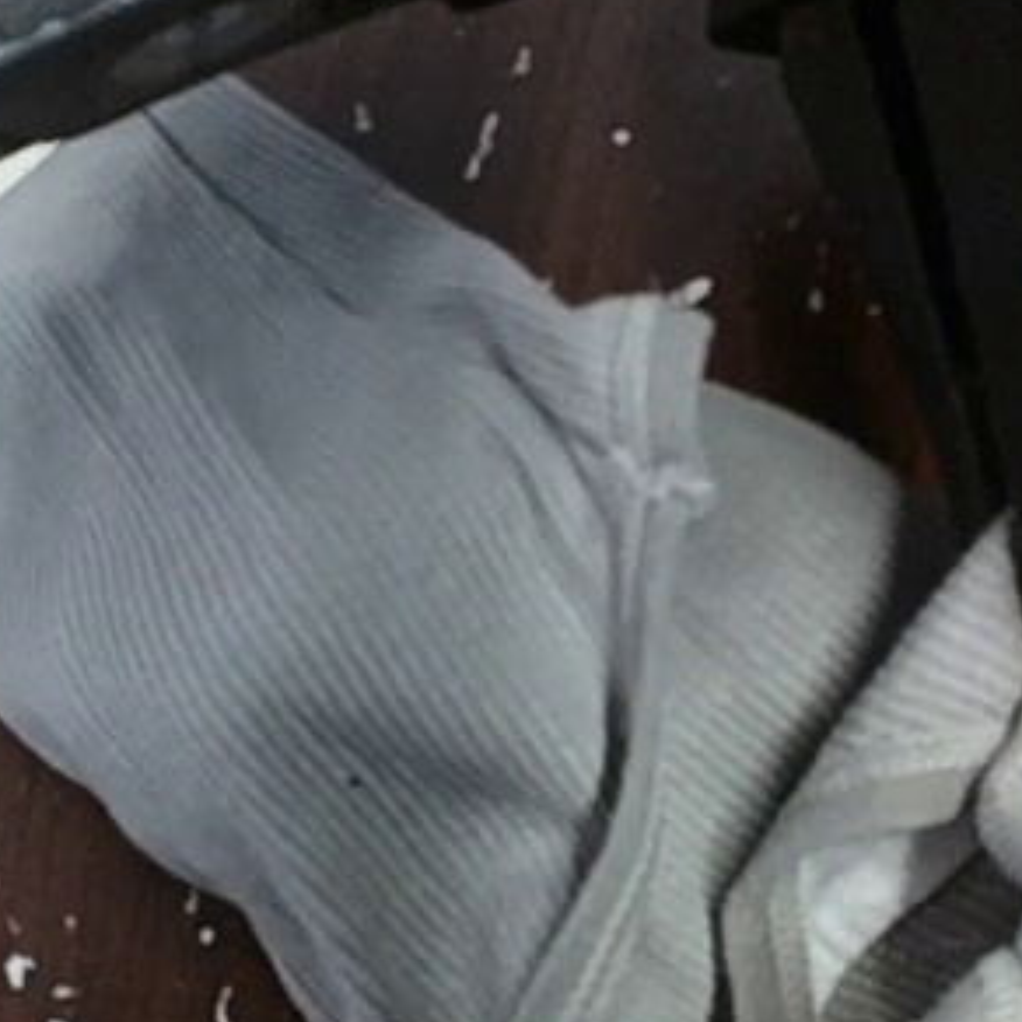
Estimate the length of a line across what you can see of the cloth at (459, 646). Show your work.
Real span ≈ 7.9 cm
Edge pixels: (173, 870), (766, 406)
Span in pixels = √((766 − 173)² + (870 − 406)²) = 753 px
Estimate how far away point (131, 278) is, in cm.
12.6
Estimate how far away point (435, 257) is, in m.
0.125
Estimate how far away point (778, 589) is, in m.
0.115
